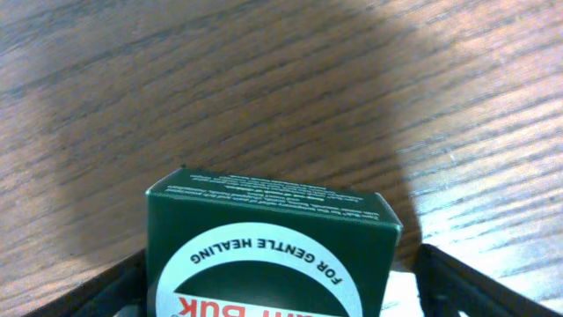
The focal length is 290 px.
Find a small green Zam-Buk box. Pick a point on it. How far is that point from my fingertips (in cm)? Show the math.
Where the fingertips would meet: at (280, 260), depth ~ 9.5 cm
Small green Zam-Buk box: at (268, 247), depth ~ 7.0 cm
Ahead = object depth - fingertip depth = 7.0 - 9.5 = -2.5 cm
Right of the fingertips ~ -0.3 cm
Down from the fingertips ~ -1.2 cm
Distance = sqrt(ahead**2 + right**2 + down**2) = sqrt((-2.5)**2 + (-0.3)**2 + (-1.2)**2) = 2.8 cm
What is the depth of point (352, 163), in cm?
9.3
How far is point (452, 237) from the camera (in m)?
0.096
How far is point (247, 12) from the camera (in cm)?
8.5
